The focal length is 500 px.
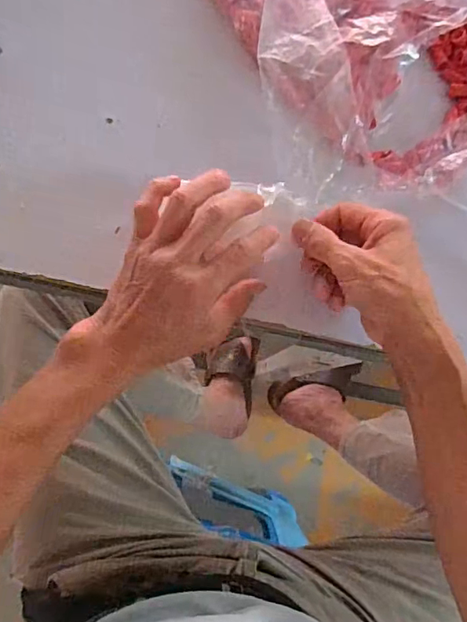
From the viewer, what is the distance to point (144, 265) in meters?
0.358

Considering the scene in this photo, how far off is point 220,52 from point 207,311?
0.259 meters

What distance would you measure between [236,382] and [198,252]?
0.574m

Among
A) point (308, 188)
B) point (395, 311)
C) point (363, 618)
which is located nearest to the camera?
point (395, 311)

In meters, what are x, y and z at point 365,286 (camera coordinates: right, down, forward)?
(0.095, -0.015, 0.356)

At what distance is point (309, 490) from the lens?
44.78 inches

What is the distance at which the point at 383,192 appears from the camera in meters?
0.446

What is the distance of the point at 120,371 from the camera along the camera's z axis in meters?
0.367

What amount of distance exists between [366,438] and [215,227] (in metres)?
0.597

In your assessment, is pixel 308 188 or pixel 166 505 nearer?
pixel 308 188

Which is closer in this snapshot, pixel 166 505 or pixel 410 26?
pixel 410 26

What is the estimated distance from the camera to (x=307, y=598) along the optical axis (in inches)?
17.95

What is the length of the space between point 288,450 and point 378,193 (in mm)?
855

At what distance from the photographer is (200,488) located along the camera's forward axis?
89.2cm

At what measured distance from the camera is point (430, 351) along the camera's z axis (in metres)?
0.338

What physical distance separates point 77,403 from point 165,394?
415 mm

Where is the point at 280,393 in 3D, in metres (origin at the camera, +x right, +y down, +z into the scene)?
(0.096, 0.171, 0.986)

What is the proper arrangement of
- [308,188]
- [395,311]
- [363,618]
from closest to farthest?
[395,311] → [308,188] → [363,618]

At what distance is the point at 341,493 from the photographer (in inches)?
43.36

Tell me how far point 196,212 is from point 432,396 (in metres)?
0.212

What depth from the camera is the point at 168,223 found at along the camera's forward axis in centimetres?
35.7

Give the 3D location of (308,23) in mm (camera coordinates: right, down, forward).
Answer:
(63, -236, 441)

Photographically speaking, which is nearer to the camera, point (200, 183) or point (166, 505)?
point (200, 183)
